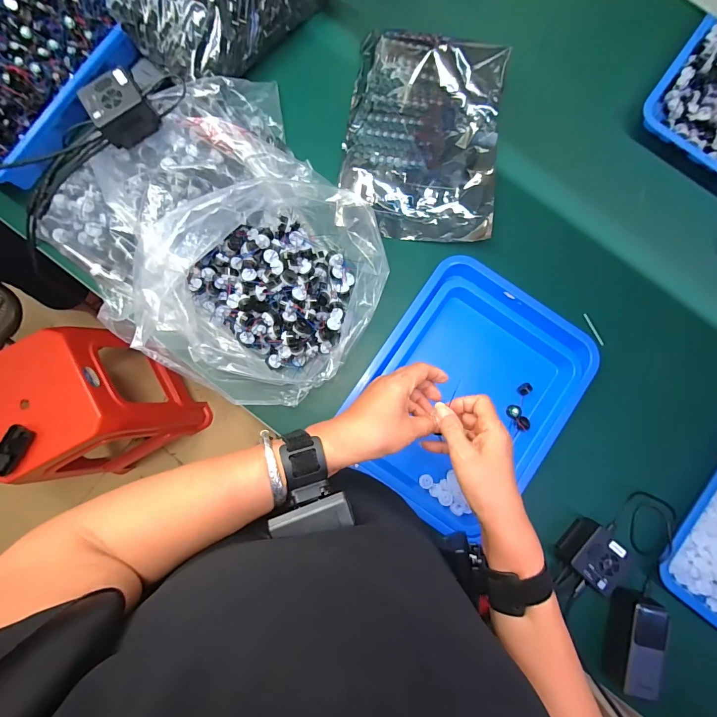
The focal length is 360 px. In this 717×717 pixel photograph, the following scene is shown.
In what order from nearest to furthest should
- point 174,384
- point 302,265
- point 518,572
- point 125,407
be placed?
point 518,572
point 302,265
point 125,407
point 174,384

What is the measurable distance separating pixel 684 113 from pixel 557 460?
631mm

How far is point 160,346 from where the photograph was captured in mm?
486

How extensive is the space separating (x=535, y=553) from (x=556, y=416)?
30.4 centimetres

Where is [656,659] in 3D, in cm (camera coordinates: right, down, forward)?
(42.7, 43.1, 51.6)

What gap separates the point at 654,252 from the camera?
659mm

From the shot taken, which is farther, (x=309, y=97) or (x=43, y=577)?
(x=309, y=97)

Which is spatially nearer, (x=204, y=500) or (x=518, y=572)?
(x=204, y=500)

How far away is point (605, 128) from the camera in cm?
62.6

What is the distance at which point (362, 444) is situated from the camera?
316mm

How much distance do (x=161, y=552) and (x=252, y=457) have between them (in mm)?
87

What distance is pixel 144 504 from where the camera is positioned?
260mm

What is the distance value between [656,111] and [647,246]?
0.222 metres

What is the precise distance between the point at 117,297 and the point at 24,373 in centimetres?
52.0

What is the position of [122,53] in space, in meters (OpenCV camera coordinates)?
(-0.393, -0.507, 0.599)

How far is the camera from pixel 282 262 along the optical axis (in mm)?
513

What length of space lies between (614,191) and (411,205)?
14.66 inches

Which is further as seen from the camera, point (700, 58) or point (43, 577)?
point (700, 58)

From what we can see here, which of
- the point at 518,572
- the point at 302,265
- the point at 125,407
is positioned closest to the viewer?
the point at 518,572

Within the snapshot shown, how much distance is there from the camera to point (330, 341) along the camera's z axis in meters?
0.578

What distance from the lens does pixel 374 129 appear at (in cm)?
60.2

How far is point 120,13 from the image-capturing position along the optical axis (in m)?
0.567

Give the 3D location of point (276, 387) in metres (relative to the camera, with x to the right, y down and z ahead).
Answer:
(-0.129, 0.046, 0.562)
